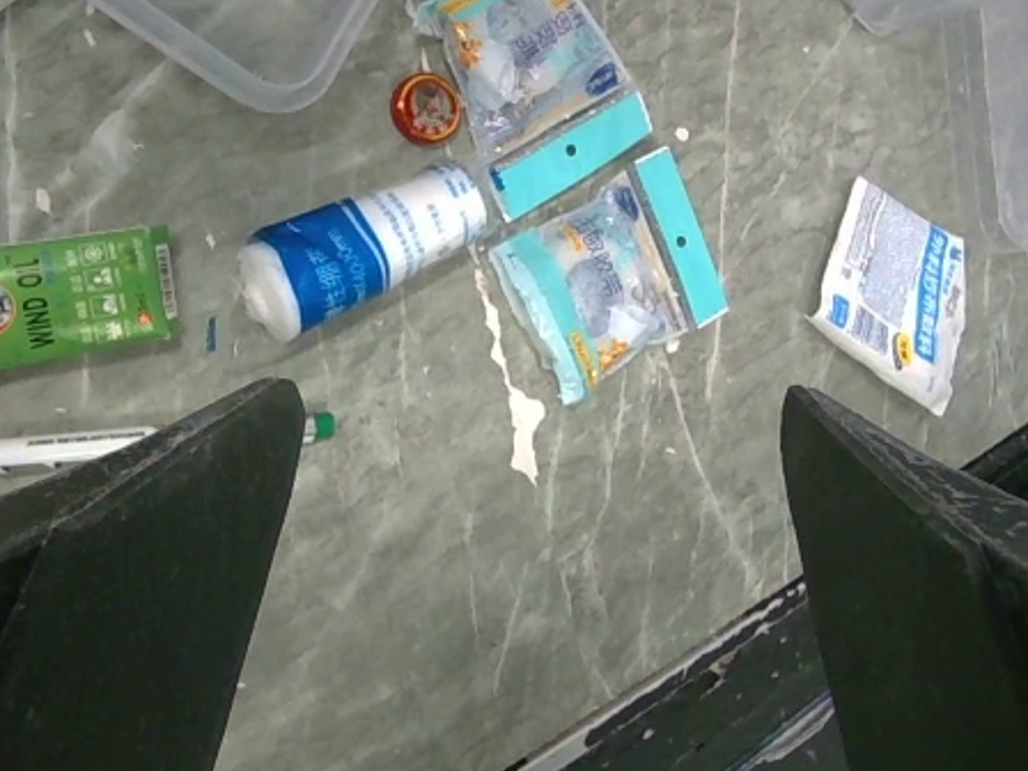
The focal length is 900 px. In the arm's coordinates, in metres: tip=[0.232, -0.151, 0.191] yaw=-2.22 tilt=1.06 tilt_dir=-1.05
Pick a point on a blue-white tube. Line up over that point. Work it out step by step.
Blue-white tube: at (333, 258)
Spot straight below the gripper: (271, 375)
Gap right in the picture ≈ 0.010 m
Gap up in the picture ≈ 0.038 m
Picture right, in the arm's axes = (cos(yaw), sin(yaw)) = (cos(-2.22), sin(-2.22)) = (-0.605, -0.797)
Picture up, in the arm's axes = (-sin(yaw), cos(yaw)) = (0.797, -0.605)
Move = gap right × picture right + gap up × picture up = 0.010 × (-0.605, -0.797) + 0.038 × (0.797, -0.605) = (0.024, -0.031) m
Goal = tip + move = (0.232, -0.151) + (0.024, -0.031) = (0.256, -0.182) m
Length of the move = √(0.024² + (-0.031)²) = 0.039 m
Already lined up (within 0.02 m)? 0.039 ≥ 0.02, so no
